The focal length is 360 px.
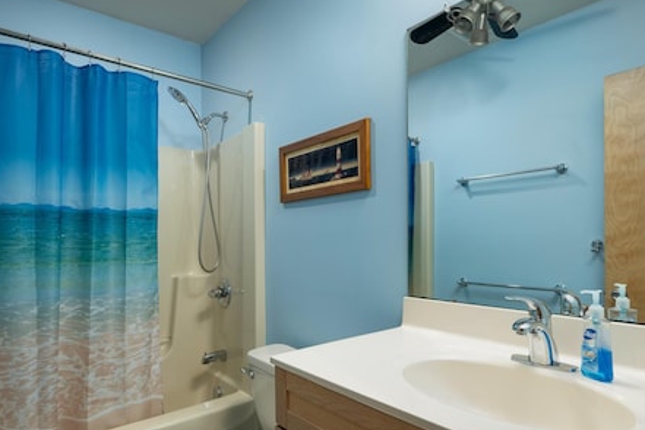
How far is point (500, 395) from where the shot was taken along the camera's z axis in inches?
34.4

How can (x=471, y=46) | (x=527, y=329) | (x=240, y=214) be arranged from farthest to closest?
(x=240, y=214), (x=471, y=46), (x=527, y=329)

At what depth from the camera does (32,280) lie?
1.42m

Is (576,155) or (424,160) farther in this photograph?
(424,160)

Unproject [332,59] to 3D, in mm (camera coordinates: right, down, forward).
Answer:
(37, -628, 1564)

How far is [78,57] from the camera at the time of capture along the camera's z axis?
202cm

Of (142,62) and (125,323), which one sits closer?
(125,323)

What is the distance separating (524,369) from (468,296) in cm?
30

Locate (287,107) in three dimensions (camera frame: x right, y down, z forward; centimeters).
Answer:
(-17, -50, 178)

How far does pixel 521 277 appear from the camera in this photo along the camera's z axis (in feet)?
3.42

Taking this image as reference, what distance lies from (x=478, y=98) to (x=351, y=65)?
20.8 inches

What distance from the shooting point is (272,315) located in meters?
1.80

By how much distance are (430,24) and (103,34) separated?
6.23 ft

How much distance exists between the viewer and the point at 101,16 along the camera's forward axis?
7.08ft

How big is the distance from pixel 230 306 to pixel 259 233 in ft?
1.71

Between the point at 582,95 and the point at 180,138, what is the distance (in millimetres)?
2110

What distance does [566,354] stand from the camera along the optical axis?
911 mm

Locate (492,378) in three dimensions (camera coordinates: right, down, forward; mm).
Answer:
(424, 414, 891)

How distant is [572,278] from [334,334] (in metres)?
0.86

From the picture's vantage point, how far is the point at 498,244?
1.11 metres

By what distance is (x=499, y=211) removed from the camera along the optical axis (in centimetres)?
111

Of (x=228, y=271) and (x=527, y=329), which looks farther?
(x=228, y=271)

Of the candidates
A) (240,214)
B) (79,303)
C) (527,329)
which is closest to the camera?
(527,329)
